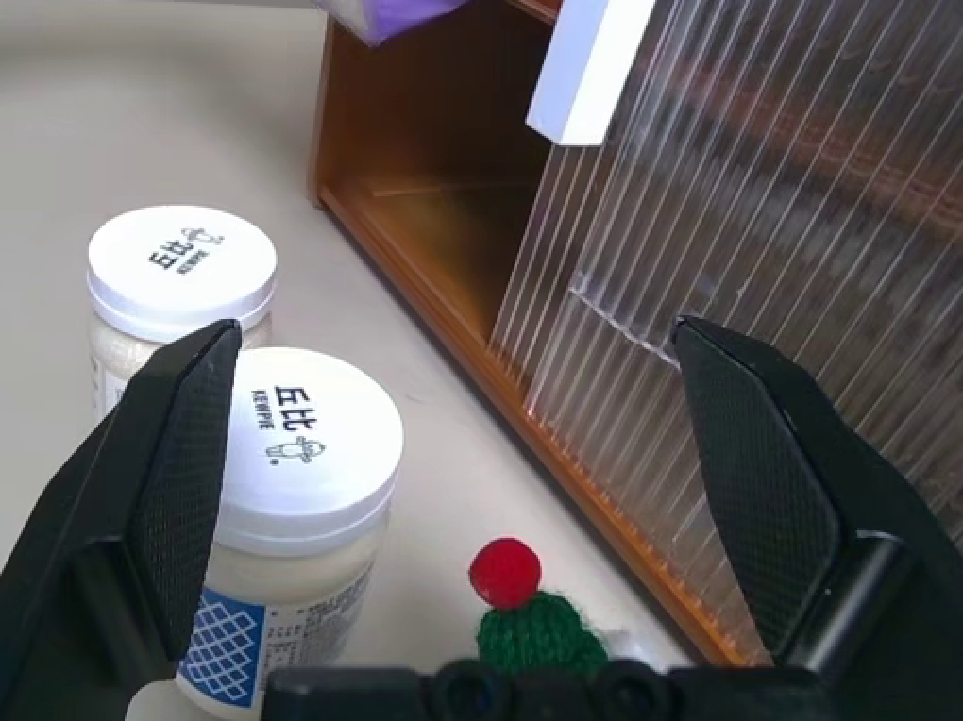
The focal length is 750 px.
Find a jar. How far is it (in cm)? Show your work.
Location: (178, 268)
Opposite edges: (92, 314), (270, 308)
Size in the image = √((270 - 92)² + (314 - 308)²) = 178 px
Actual size ≈ 4.9 cm
Depth = focal length × actual size / size in the image = 750 × 4.9 / 178 = 20.6 cm
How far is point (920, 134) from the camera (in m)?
0.164
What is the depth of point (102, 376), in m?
0.217
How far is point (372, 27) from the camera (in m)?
0.279
